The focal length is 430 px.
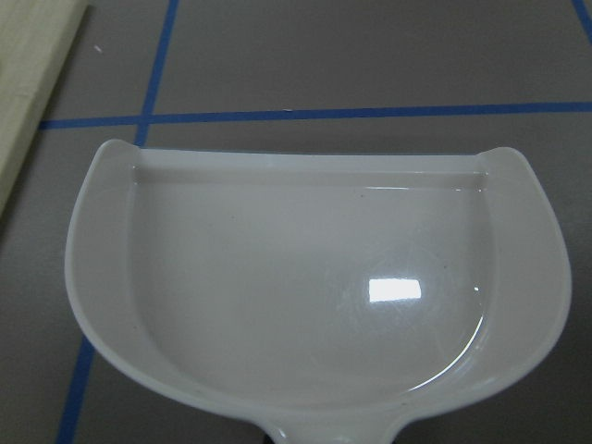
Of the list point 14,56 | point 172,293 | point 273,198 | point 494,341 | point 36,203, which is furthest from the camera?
point 14,56

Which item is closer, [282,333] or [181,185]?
[282,333]

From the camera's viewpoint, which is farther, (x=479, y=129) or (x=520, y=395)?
(x=479, y=129)

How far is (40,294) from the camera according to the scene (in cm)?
30.5

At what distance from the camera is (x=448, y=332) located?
0.799ft

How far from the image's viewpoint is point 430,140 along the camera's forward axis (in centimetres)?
34.0

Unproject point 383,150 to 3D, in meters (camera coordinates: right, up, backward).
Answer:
(0.068, 0.058, -0.338)

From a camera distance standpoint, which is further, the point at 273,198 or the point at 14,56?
the point at 14,56

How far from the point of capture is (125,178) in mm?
281

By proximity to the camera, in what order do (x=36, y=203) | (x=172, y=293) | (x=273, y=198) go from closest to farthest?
(x=172, y=293), (x=273, y=198), (x=36, y=203)

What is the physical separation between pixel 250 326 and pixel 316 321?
0.038 metres

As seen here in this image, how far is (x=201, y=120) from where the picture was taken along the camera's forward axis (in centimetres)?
37.1

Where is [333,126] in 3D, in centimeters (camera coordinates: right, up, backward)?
(3.0, 8.1, -35.5)

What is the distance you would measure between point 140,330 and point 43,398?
95mm

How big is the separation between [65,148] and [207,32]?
176 millimetres

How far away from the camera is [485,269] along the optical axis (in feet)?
0.840

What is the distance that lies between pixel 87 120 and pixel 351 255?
27.3 centimetres

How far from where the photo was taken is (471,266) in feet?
0.850

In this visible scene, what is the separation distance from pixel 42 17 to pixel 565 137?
0.495 metres

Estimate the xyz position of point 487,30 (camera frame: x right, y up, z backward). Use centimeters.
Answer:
(17.6, 17.8, -39.5)

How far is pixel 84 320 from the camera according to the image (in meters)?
0.196

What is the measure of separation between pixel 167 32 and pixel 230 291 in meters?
0.304

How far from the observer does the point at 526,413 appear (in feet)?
0.809
